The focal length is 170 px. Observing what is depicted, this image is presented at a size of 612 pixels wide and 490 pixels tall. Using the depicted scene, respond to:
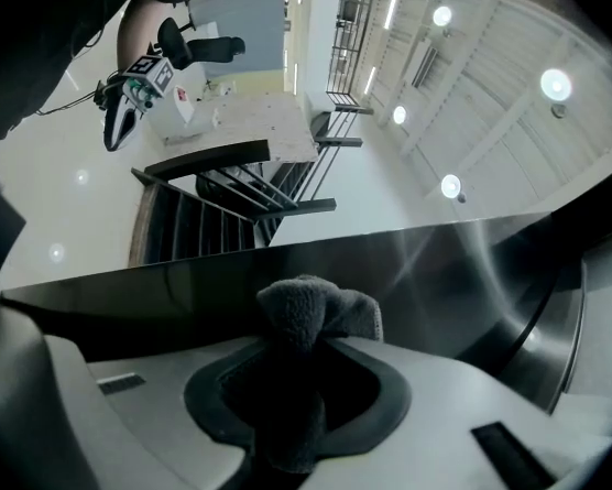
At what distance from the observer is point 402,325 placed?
123 millimetres

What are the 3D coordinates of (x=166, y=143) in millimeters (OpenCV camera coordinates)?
(-1689, -1255, 1465)

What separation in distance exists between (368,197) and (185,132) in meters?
3.91

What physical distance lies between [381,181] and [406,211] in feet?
3.54

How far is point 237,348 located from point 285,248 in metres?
0.08

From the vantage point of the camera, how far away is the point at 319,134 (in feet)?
10.85

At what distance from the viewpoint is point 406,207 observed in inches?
160.65

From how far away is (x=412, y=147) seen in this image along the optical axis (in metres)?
4.17

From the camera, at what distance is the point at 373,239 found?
145 mm

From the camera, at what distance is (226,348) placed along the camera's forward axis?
0.231ft

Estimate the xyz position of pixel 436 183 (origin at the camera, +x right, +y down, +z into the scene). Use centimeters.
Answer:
(360.9, -170.8, 377.9)

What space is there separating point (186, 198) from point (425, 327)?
6.671 feet

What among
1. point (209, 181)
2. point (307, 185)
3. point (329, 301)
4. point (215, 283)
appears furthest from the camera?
point (307, 185)

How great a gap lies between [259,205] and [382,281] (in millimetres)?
2260

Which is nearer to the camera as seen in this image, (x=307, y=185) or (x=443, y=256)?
(x=443, y=256)

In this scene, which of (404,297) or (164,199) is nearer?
(404,297)

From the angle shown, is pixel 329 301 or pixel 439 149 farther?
pixel 439 149

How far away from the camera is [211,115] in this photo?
142.3 centimetres

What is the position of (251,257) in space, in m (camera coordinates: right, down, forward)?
(-0.045, 0.010, 0.132)

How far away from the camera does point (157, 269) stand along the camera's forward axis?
119 mm

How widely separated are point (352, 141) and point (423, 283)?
11.941 ft

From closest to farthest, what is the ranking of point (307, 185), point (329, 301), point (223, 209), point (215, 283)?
point (329, 301) < point (215, 283) < point (223, 209) < point (307, 185)

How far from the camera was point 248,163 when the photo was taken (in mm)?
1372
